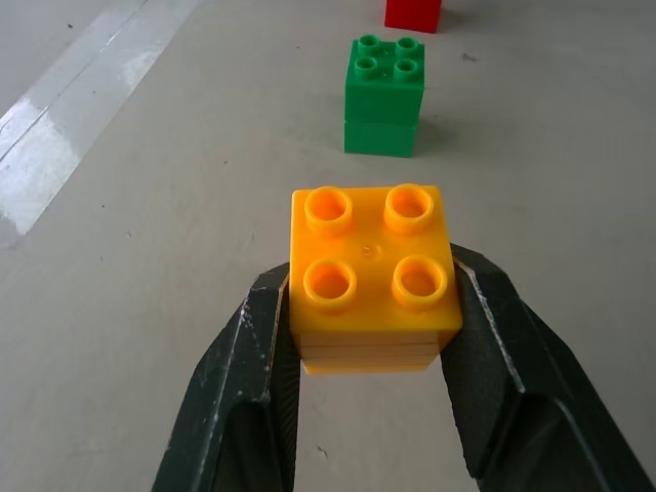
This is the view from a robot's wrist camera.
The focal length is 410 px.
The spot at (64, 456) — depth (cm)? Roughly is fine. 11cm.
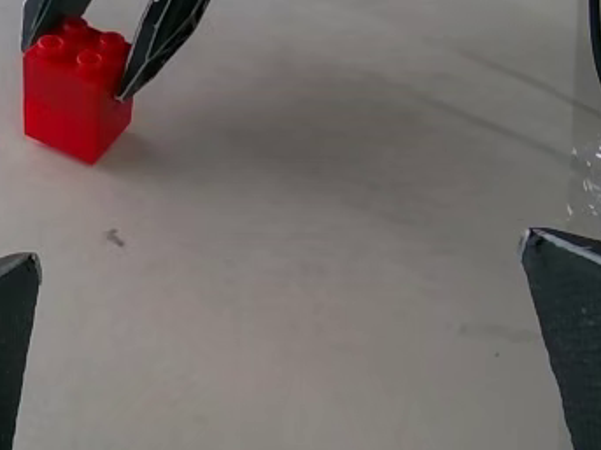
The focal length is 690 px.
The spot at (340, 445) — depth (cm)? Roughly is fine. 19cm.
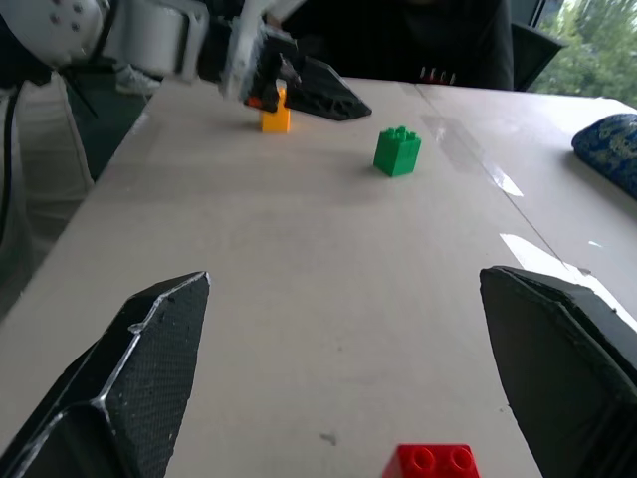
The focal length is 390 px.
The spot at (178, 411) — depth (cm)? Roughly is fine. 8cm.
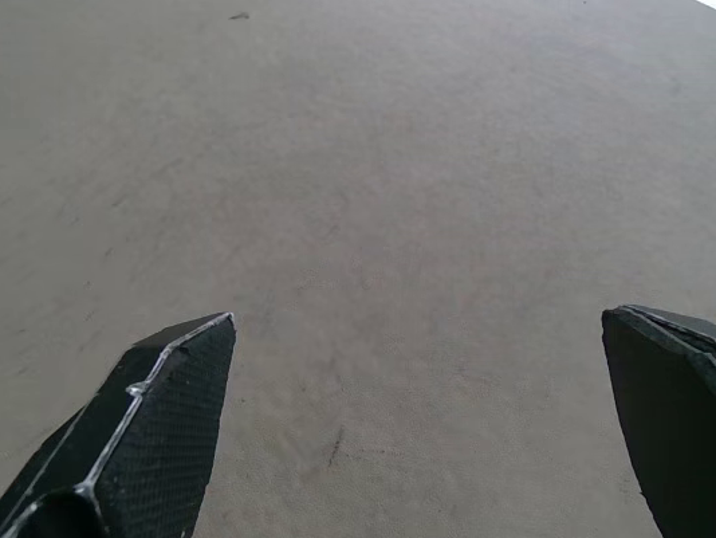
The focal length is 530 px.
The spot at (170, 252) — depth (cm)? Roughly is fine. 17cm.
